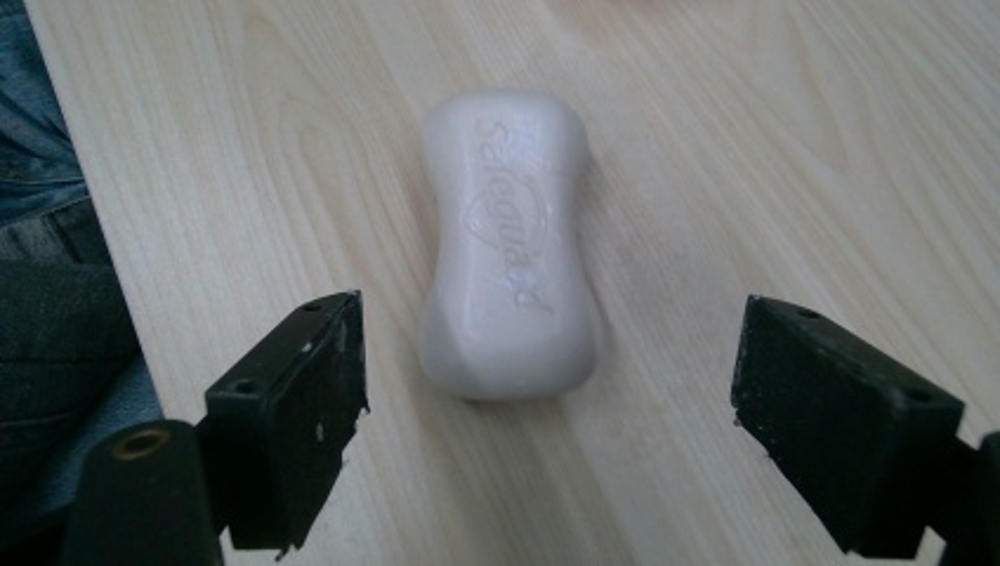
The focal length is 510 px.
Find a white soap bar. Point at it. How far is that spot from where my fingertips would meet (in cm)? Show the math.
Where the fingertips would meet: at (539, 312), depth ≈ 11.2 cm
White soap bar: at (512, 319), depth ≈ 13.4 cm
Forward = object depth − fingertip depth = 13.4 − 11.2 = 2.2 cm
Right of the fingertips ≈ -0.5 cm
Down from the fingertips ≈ 0.3 cm
Straight-line distance = √(forward² + right² + down²) = √(2.2² + (-0.5)² + 0.3²) = 2.3 cm
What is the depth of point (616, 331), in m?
0.165
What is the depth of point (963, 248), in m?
0.181
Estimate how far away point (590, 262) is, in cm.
17.0
